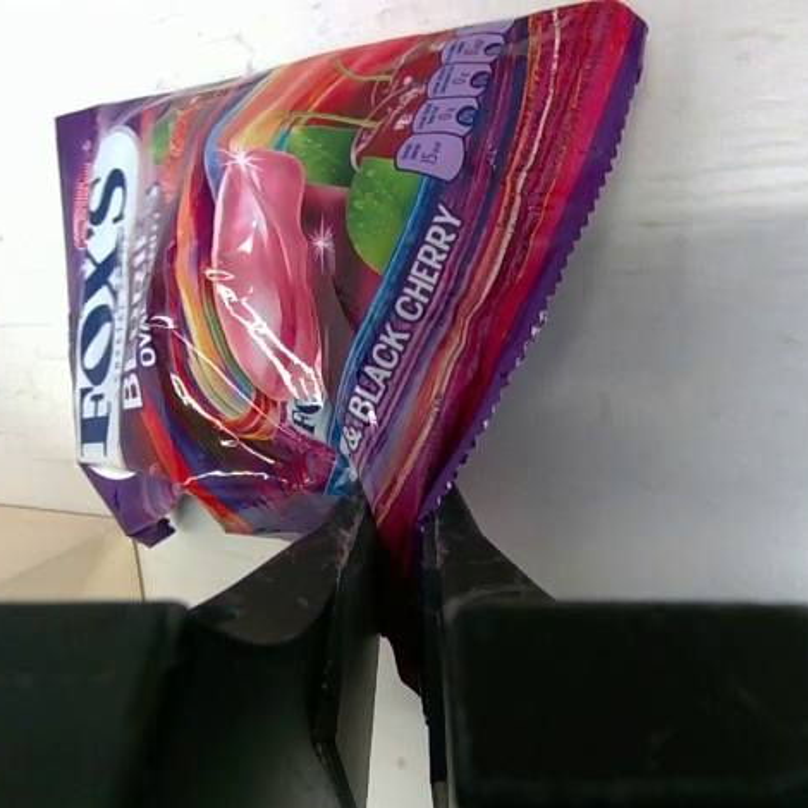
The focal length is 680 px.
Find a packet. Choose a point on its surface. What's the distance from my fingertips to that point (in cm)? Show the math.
Where the fingertips would meet: pixel (408, 495), depth ≈ 14.9 cm
Packet: pixel (320, 244), depth ≈ 13.0 cm
Ahead = object depth - fingertip depth = 13.0 - 14.9 = -1.9 cm
Right of the fingertips ≈ -1.6 cm
Down from the fingertips ≈ -5.0 cm
Distance = sqrt(ahead^2 + right^2 + down^2) = sqrt((-1.9)^2 + (-1.6)^2 + (-5.0)^2) = 5.6 cm
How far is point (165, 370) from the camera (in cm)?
15.7
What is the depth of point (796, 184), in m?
0.126
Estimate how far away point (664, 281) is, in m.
0.140
